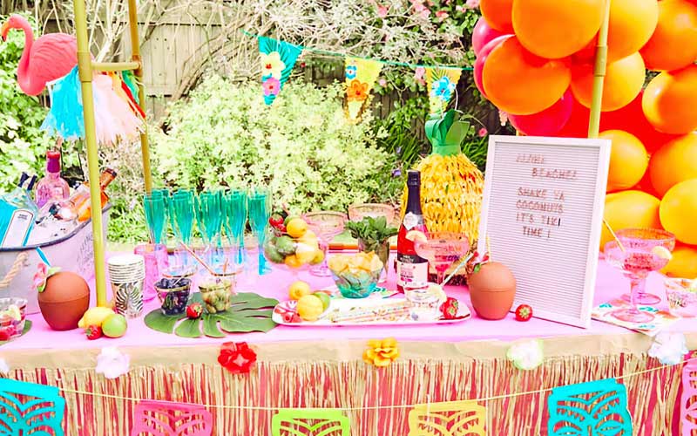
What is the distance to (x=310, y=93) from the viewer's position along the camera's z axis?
13.9ft

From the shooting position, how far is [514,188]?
126cm

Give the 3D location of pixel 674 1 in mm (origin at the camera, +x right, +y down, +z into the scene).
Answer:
(735, -488, 1297)

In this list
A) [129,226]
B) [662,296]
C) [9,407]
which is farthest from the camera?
[129,226]

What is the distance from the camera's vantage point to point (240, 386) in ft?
3.66

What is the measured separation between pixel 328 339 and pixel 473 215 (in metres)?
0.48

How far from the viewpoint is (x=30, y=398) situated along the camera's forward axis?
3.62 feet

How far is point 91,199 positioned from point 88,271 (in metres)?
0.27

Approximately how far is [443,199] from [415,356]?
0.40m

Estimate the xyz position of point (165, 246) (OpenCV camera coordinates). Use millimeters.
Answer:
(-423, 65, 1328)

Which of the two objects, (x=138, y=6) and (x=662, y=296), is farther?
(x=138, y=6)

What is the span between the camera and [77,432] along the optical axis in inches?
44.3

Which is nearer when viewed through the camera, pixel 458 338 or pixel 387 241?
pixel 458 338

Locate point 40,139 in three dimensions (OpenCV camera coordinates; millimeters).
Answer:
(-2015, -510, 3764)

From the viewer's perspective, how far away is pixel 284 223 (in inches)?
54.2

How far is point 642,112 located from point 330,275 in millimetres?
926

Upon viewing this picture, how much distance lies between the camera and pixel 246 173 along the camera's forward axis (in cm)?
412

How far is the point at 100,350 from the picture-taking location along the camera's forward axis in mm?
1078

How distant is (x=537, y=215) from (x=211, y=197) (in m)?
0.72

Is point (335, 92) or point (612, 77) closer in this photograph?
point (612, 77)

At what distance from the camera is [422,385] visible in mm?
1130

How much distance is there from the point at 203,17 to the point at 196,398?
3751 millimetres

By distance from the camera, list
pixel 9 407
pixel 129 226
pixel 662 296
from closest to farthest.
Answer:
pixel 9 407 → pixel 662 296 → pixel 129 226
